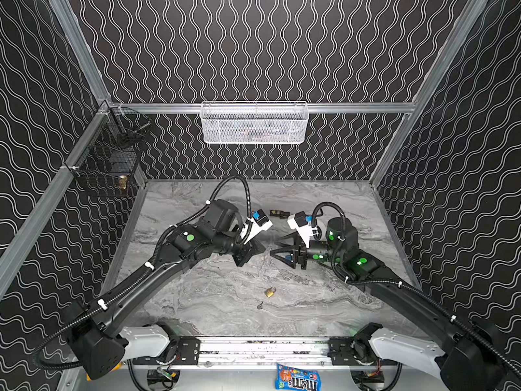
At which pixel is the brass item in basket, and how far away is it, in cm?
(122, 178), 82.4 cm
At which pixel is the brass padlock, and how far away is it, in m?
(269, 292), 0.864 m
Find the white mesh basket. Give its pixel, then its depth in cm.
(246, 122), 129.1 cm
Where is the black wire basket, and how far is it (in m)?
(107, 160), 0.951 m
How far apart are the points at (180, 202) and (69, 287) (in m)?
0.527
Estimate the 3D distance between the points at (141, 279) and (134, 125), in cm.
79.4
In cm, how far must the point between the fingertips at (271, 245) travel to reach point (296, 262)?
9.5
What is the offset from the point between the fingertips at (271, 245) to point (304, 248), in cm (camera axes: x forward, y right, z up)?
-7.7, 7.7, 0.6
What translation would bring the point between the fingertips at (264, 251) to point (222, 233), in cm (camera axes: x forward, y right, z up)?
-10.5, -11.0, 6.4
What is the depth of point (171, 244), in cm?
49.7
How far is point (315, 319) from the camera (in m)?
0.820
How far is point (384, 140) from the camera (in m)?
1.075
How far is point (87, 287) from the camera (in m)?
0.843
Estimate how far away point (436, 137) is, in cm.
84.5
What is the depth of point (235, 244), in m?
0.604
